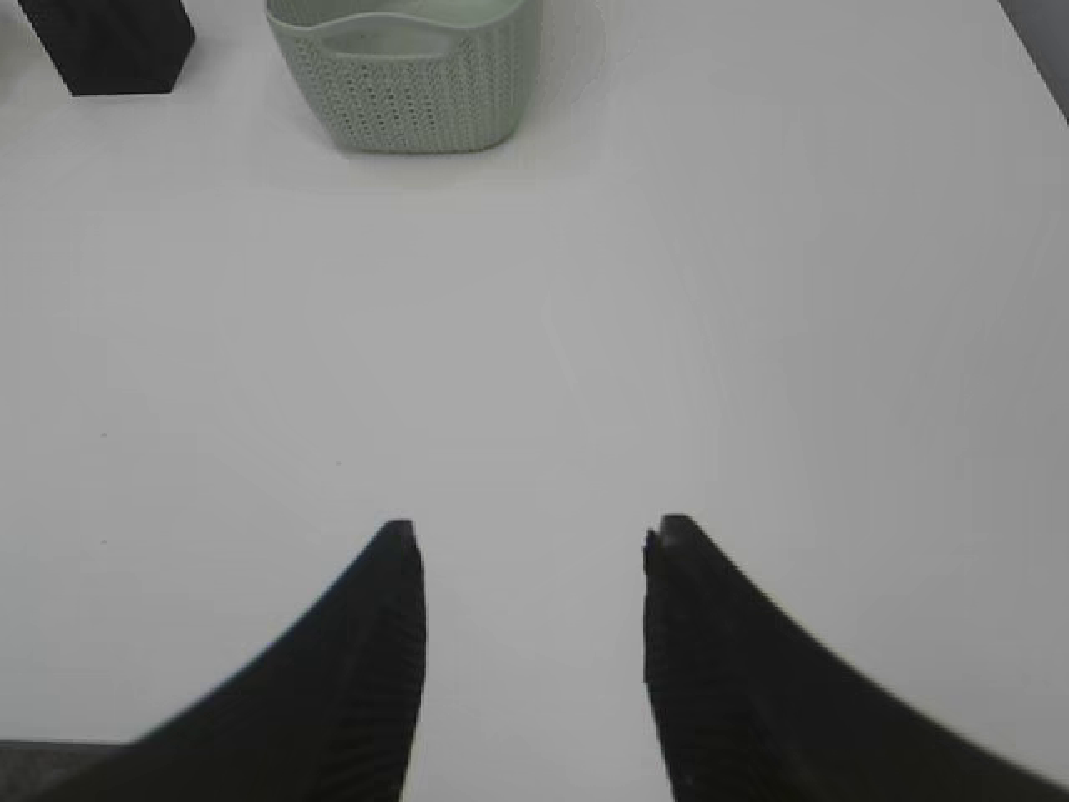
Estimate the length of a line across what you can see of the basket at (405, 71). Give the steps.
Real size ~ 13.8 cm
Opposite edges: (293, 76), (531, 76)
Apparent size = 531 - 293 = 238 px
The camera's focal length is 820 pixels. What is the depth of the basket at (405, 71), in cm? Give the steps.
Distance = focal length * real size / apparent size = 820 * 13.8 / 238 = 47.5 cm
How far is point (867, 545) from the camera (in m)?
0.346
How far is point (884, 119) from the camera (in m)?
0.507
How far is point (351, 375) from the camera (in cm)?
41.2
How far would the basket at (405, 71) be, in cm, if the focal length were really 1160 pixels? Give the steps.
Distance = focal length * real size / apparent size = 1160 * 13.8 / 238 = 67.3 cm
